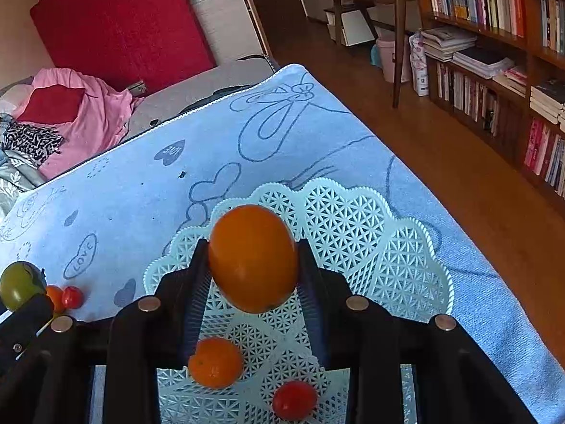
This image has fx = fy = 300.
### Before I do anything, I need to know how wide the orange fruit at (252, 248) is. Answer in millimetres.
roughly 34 millimeters

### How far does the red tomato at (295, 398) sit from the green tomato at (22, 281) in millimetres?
roughly 172 millimeters

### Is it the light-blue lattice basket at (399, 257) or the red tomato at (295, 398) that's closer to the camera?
the red tomato

